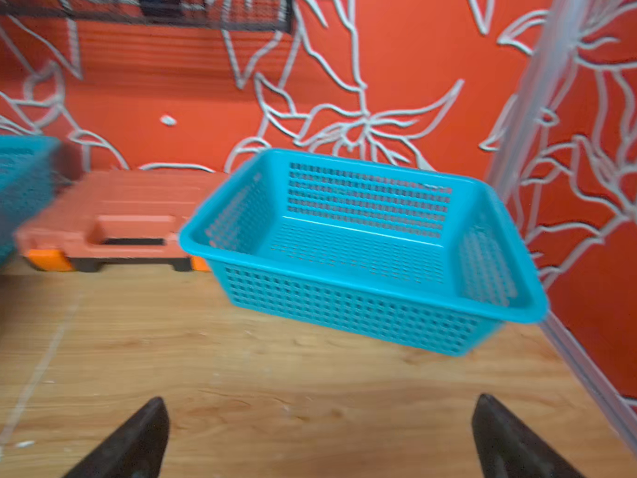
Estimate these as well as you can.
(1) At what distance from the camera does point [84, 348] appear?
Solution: It's 13.0 inches away.
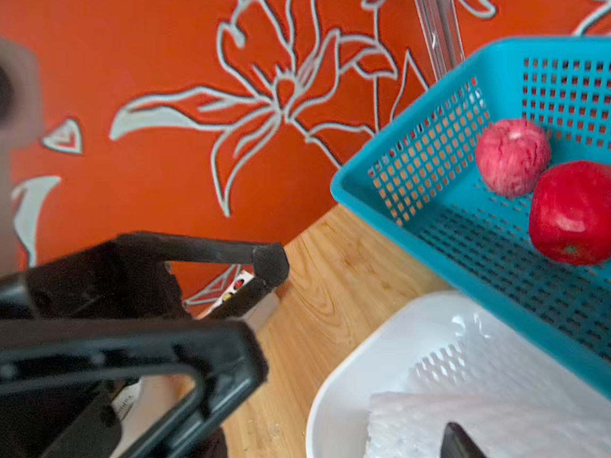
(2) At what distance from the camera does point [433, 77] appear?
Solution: It's 21.7 inches away.
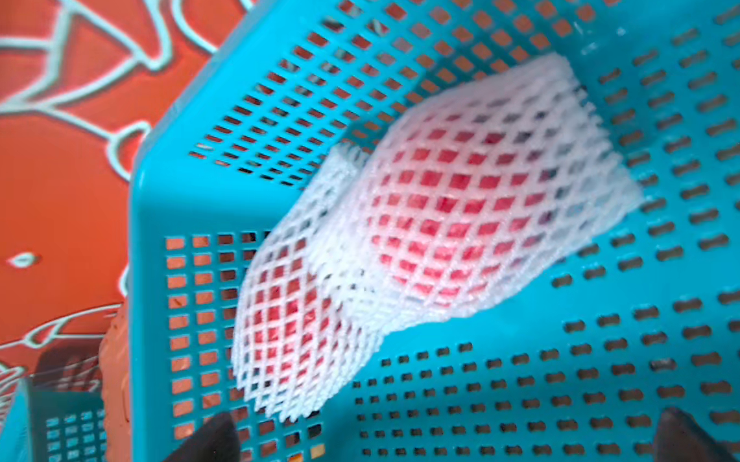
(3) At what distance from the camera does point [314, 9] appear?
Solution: It's 6.4 inches away.
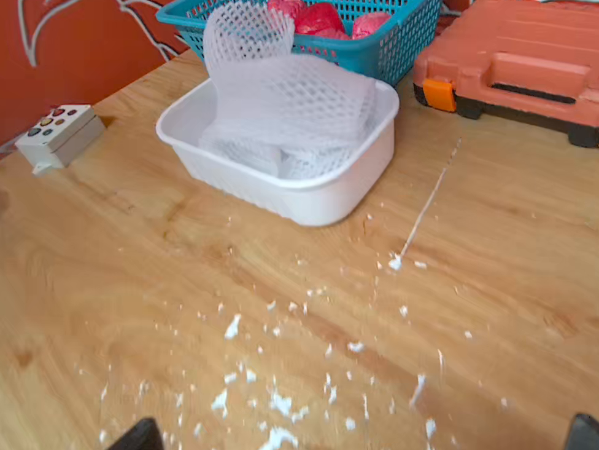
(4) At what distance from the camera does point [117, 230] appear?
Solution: It's 18.3 inches away.
